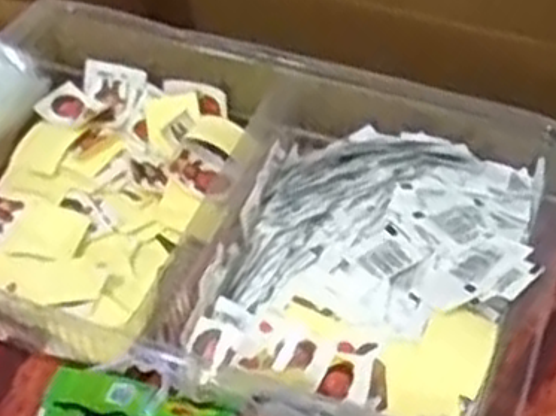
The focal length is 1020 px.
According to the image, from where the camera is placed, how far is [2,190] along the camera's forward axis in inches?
21.70

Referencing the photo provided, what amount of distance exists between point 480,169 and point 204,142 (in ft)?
0.49

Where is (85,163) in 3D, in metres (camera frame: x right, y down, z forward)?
(-0.105, -0.024, 0.560)

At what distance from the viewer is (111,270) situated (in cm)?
51.2

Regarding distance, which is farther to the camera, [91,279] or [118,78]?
[118,78]

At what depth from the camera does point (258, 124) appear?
580 millimetres

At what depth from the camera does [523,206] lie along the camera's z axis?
0.51 metres

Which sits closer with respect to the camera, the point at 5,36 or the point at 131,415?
the point at 131,415

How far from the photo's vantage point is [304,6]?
0.95m

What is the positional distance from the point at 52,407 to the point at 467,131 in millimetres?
254

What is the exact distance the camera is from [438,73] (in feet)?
3.10

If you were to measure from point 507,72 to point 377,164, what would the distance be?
17.18 inches

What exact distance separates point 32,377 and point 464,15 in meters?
0.59

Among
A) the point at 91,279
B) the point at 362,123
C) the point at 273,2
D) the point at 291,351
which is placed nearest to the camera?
the point at 291,351

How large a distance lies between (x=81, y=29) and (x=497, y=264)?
0.909ft

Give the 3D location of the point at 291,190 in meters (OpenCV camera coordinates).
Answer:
(0.007, -0.009, 0.509)

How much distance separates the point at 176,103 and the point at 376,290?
0.19 meters

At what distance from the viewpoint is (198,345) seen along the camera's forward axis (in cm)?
46.1

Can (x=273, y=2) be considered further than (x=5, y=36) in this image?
Yes

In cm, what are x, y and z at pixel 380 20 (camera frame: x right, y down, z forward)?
(9.4, -17.1, 93.2)

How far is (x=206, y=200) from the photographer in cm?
53.1

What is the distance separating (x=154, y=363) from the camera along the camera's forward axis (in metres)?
0.44

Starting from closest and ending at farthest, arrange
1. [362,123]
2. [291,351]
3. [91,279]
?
[291,351] → [91,279] → [362,123]
